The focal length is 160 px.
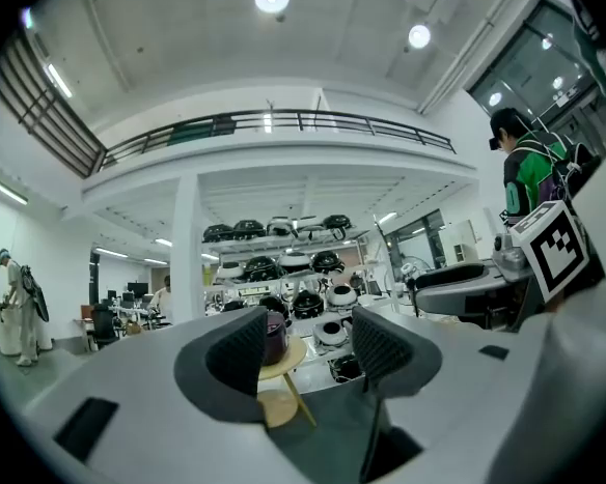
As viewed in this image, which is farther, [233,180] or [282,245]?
[282,245]

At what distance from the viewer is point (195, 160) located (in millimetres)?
1497

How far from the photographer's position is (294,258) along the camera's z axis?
1.473m

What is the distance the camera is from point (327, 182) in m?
2.507

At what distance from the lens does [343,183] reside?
2.598 metres

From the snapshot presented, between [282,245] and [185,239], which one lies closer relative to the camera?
[185,239]

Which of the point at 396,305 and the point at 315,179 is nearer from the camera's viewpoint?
the point at 396,305

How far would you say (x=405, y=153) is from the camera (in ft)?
6.278

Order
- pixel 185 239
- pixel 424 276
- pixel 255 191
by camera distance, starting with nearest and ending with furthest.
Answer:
pixel 424 276 < pixel 185 239 < pixel 255 191

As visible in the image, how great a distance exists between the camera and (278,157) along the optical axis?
5.312 feet

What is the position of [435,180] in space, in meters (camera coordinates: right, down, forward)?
(2.476, -1.120, 2.256)

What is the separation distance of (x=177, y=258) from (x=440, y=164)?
157.42 inches

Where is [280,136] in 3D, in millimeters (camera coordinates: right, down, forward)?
(-268, -1214, 1576)

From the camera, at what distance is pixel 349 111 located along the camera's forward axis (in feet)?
8.137

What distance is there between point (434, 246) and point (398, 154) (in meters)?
3.925

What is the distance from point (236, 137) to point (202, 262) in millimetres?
1426

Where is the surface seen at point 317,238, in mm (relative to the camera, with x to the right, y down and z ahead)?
(134, -29, 1499)

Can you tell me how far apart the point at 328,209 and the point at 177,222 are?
2880 millimetres

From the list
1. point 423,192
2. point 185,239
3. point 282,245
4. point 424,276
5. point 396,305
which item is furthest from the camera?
point 423,192

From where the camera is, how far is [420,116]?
115.01 inches

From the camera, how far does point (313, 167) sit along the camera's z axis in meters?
1.716

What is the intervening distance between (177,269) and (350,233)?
5.747 feet

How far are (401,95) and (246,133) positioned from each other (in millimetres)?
4136
